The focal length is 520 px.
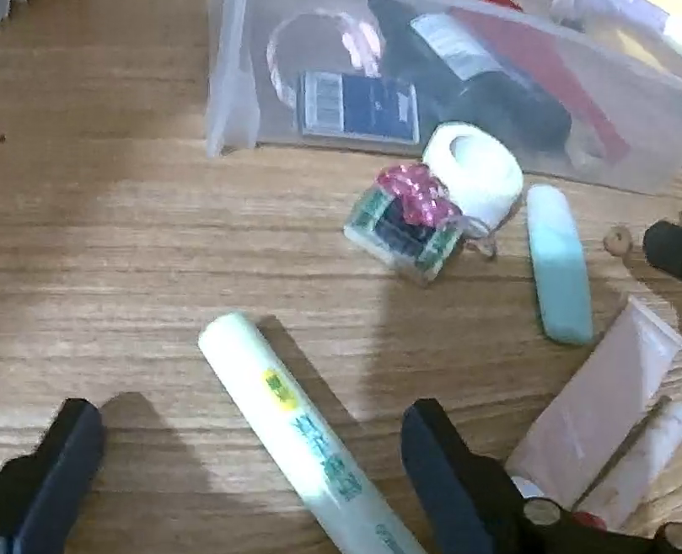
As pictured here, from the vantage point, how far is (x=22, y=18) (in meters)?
0.212

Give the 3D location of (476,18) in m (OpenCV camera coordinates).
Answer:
(0.048, -0.084, 0.153)

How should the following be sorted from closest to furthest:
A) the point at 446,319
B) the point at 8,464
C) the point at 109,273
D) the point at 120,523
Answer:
the point at 8,464 < the point at 120,523 < the point at 109,273 < the point at 446,319

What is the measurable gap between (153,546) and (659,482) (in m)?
0.168

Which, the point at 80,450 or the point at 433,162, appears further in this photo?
the point at 433,162

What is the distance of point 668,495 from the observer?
5.88 inches

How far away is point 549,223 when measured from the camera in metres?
0.193

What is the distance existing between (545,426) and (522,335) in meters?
0.045

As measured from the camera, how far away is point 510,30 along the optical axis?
0.159 m

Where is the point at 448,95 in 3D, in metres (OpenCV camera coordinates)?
(0.042, -0.067, 0.185)

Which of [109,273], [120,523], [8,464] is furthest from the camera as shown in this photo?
[109,273]

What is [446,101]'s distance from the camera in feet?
0.613

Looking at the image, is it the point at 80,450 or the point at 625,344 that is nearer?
the point at 80,450

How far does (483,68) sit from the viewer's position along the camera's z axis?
174 mm

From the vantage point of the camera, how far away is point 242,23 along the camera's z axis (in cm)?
14.1

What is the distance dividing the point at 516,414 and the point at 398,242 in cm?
6.7

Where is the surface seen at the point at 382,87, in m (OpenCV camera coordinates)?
(0.016, -0.067, 0.176)

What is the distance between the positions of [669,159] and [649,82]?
70 mm

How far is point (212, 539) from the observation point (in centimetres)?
10.9

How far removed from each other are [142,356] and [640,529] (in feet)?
0.556

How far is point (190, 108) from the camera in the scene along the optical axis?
0.645ft

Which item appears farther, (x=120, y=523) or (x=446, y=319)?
(x=446, y=319)

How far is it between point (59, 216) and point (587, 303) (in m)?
0.186
